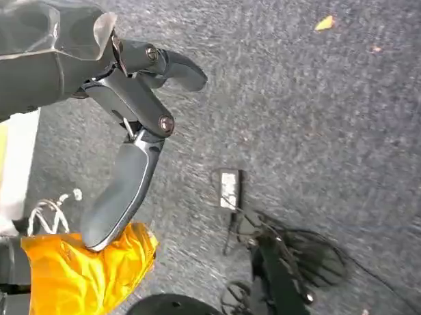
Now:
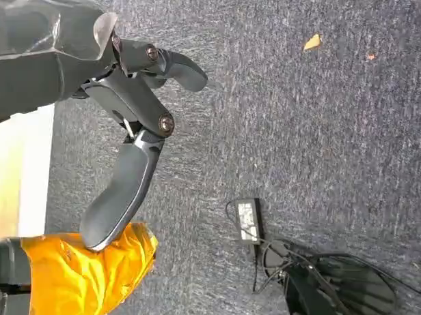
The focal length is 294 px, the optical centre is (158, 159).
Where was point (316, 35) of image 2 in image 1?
[330, 17]
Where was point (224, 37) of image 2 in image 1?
[237, 3]
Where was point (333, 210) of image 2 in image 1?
[309, 191]
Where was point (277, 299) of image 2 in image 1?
[243, 262]
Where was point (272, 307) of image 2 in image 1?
[237, 268]
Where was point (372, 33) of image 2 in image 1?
[385, 24]
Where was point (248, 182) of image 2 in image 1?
[235, 153]
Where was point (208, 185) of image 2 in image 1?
[196, 151]
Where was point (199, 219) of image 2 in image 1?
[183, 182]
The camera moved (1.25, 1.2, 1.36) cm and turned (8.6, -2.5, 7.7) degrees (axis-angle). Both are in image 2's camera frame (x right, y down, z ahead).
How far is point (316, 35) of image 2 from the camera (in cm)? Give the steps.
In image 1: (330, 17)
Lens distortion: small
With the camera's turn undone = (330, 17) rotated by (-8.6, 2.5, -7.7) degrees = (319, 44)
Disparity in y = 44 − 35 = 9 px, too small to triangulate
Estimated depth ≈ 62.1 cm
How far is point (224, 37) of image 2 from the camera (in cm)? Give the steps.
In image 1: (237, 3)
Lens distortion: small
With the camera's turn undone = (237, 3) rotated by (-8.6, 2.5, -7.7) degrees = (227, 45)
Disparity in y = 45 − 37 = 8 px, too small to triangulate
Estimated depth ≈ 76.8 cm
